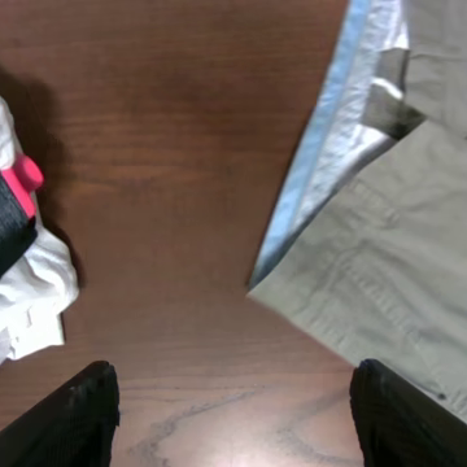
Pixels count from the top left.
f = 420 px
**Sharing only one half of the picture, left or right, which half would mostly show the cloth seen at (7, 328)? Format: JSON**
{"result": "left"}

**Which side of the image centre is crowded by the cloth seen at (7, 328), left or right? Format: JSON**
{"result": "left"}

